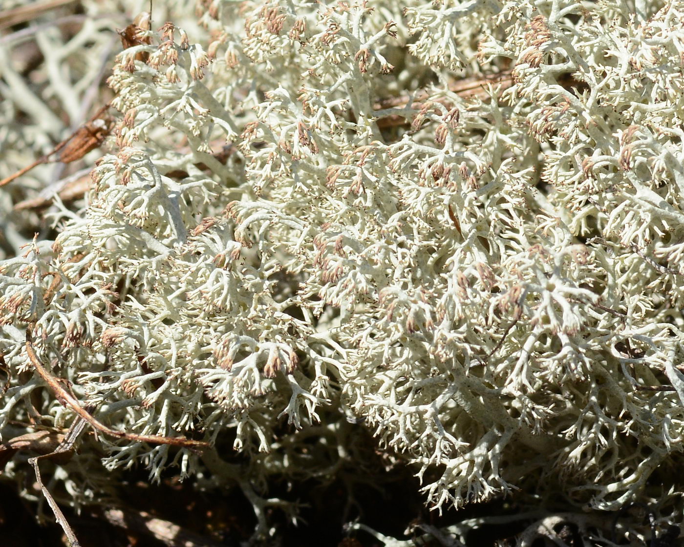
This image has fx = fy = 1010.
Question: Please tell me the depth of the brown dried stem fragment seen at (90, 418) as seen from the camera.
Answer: 12.2 cm

